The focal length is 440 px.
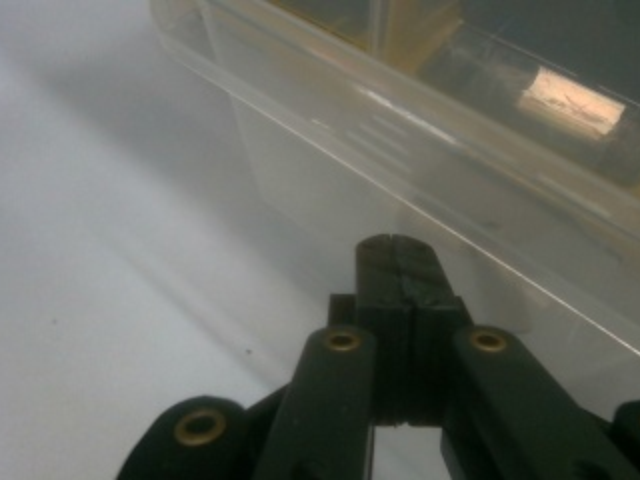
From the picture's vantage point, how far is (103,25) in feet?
0.817

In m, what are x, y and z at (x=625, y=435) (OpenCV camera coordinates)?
(0.040, 0.025, 0.054)

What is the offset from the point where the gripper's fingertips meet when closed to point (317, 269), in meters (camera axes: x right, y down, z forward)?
(-0.018, 0.005, 0.056)

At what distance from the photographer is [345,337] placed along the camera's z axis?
0.232 feet

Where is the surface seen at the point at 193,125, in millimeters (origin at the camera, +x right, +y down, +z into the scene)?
(-59, -54, 209)

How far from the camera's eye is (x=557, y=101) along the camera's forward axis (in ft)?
0.665

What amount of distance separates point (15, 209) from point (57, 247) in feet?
0.096

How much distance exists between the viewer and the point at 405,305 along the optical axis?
0.078m

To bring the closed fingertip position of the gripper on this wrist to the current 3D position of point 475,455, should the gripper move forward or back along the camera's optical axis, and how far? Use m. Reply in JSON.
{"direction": "back", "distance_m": 0.050}

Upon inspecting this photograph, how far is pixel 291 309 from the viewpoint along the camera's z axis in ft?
0.524

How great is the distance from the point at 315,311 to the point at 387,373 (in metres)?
0.086

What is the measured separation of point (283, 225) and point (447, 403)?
11.8 cm

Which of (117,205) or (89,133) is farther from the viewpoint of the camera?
(89,133)

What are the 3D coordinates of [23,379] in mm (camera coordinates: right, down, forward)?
(-98, 46, 151)

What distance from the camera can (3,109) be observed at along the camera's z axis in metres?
0.217

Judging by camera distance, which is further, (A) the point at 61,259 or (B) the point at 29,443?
(A) the point at 61,259

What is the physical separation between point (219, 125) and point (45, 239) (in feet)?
0.284

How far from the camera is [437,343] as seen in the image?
76mm

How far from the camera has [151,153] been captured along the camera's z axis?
20.1cm

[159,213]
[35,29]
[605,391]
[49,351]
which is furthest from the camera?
[35,29]

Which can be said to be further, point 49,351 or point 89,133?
point 89,133

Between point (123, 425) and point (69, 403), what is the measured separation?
0.020 meters

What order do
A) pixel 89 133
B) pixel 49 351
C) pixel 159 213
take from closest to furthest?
1. pixel 49 351
2. pixel 159 213
3. pixel 89 133

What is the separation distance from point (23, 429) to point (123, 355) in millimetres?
34

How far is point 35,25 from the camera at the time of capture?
0.819 ft

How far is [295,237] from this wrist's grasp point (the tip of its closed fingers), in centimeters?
7.0

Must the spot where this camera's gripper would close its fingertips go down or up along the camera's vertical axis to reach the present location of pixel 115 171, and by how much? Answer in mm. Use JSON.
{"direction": "up", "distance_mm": 37}
